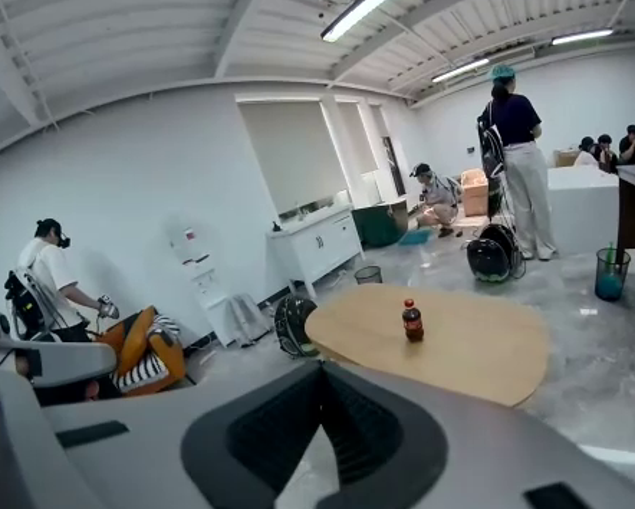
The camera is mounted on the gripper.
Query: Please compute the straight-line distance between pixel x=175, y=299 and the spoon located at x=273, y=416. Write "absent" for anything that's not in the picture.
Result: absent
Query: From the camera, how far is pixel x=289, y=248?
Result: Roughly 2.33 m from the viewpoint.
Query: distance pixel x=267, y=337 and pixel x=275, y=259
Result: Somewhere around 1.01 m.
